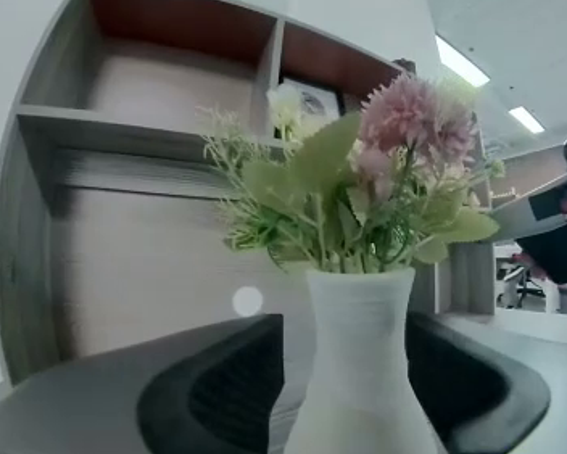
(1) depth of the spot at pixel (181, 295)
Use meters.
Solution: 0.404 m.
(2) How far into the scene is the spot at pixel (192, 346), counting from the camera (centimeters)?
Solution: 6.4 cm.
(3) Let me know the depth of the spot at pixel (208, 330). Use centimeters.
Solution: 7.5 cm.
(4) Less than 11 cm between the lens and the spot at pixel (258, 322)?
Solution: Yes.
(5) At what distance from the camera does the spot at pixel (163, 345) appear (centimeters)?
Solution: 6.5 cm.
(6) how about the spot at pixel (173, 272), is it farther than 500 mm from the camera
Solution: No.
